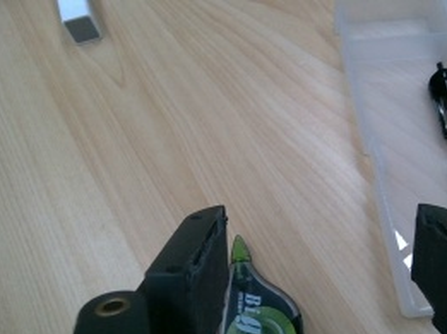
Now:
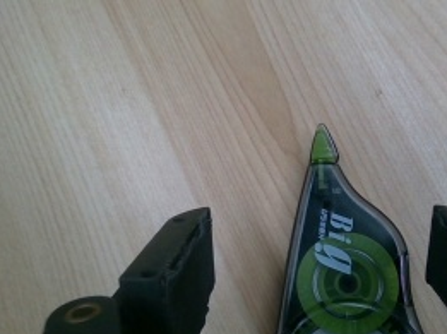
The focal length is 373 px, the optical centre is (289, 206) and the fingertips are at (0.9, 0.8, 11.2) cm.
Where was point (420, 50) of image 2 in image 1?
[305, 179]
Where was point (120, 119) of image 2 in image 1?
[100, 246]
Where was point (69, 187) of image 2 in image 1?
[61, 299]
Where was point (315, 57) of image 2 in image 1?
[235, 191]
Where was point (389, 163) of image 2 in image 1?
[289, 256]
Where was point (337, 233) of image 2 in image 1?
[250, 307]
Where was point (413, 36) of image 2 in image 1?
[299, 171]
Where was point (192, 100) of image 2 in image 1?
[151, 228]
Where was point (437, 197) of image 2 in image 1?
[324, 275]
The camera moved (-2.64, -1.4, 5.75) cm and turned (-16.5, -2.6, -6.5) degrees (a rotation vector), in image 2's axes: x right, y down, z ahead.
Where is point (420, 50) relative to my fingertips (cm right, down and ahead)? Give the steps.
Same point in image 1: (305, 179)
Lens distortion: small
Without the rotation = (305, 179) rotated by (16.5, 2.6, 6.5) degrees = (333, 69)
Shift in x = 333 − 420 = -87 px
Pixels from centre = 333 − 289 = 44 px
Depth = (focal length × move right − pixels from centre × move ahead) / shift = (373 × (-2.64) − 44 × 5.75) / (-87) = (-984.72 − 253) / (-87) = -1237.72 / (-87) = 14.2 cm
Right of the camera = (x − centre x) × depth / focal length = (420 − 289) × 14.2 / 373 = 5.0 cm
Down from the camera = (y − centre y) × depth / focal length = (50 − 206) × 14.2 / 373 = -5.9 cm
From the fingertips = (right, down, depth) − fingertips = (5.0, -5.9, 14.2) − (0.9, 0.8, 11.2) = (4.1, -6.7, 3.0) cm
Between the fingers? no
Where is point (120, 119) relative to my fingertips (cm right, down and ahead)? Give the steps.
Same point in image 1: (100, 246)
Lens distortion: small
Without the rotation = (100, 246) rotated by (16.5, 2.6, 6.5) degrees = (120, 117)
Shift in y = 117 − 119 = -2 px, too small to triangulate
Depth by eye ≈ 13.7 cm
Right of the camera = (x − centre x) × depth / focal length = (120 − 289) × 13.7 / 373 = -6.2 cm
Down from the camera = (y − centre y) × depth / focal length = (119 − 206) × 13.7 / 373 = -3.2 cm
From the fingertips = (right, down, depth) − fingertips = (-6.2, -3.2, 13.7) − (0.9, 0.8, 11.2) = (-7.1, -4.0, 2.5) cm
Between the fingers? no
